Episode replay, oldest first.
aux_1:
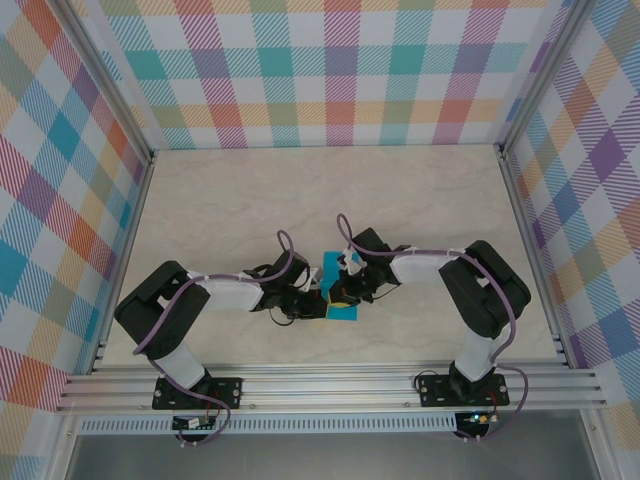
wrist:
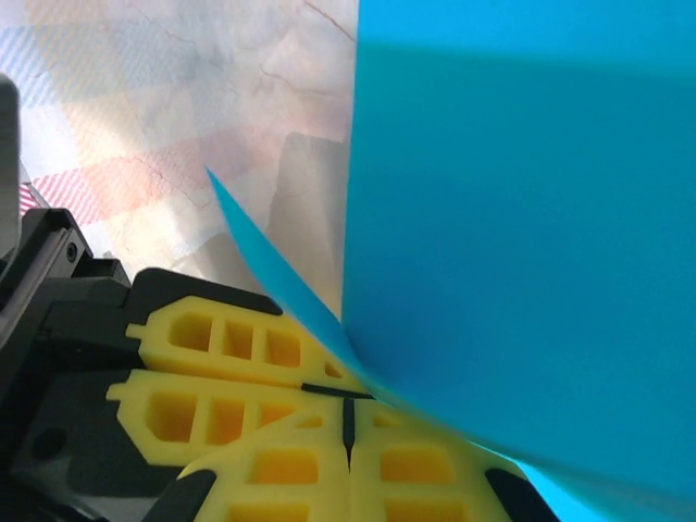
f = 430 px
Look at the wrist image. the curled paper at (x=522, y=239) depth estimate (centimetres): 6.0
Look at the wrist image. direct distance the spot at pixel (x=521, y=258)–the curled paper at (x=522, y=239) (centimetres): 0.3
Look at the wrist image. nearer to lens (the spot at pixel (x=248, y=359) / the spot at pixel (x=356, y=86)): spot at pixel (x=356, y=86)
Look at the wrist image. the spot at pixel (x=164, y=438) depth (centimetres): 9.5
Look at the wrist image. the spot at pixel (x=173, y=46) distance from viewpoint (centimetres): 12.2
